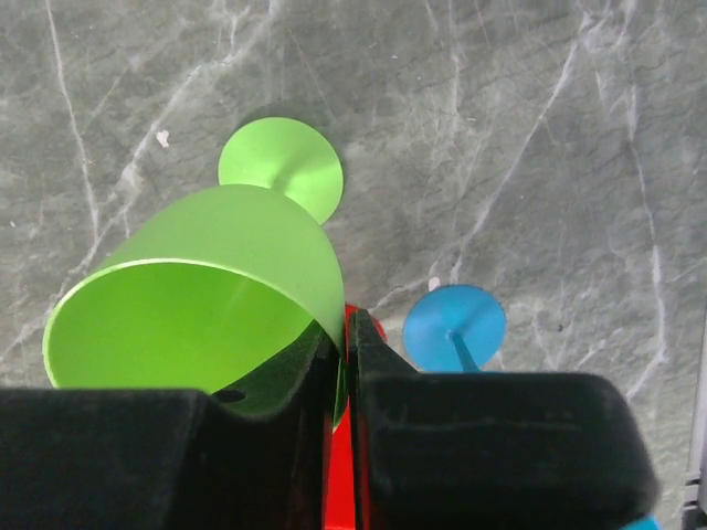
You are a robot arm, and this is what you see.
Q: Camera-to-spot at pixel x=471, y=21 range? Round it.
A: 24cm
Q: What depth does the camera see the spot at pixel x=64, y=139 at? Round it.
A: 25cm
Q: nearer the camera? the spot at pixel x=41, y=122 or the spot at pixel x=310, y=229
A: the spot at pixel x=310, y=229
